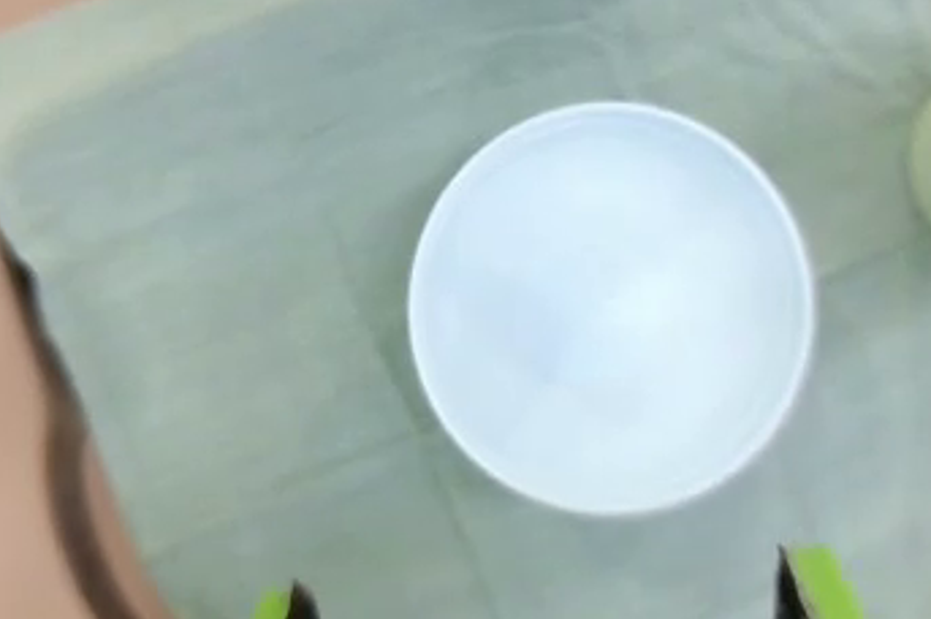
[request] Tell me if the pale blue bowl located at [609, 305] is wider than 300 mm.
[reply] no
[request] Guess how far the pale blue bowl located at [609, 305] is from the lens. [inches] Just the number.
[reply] 11.9
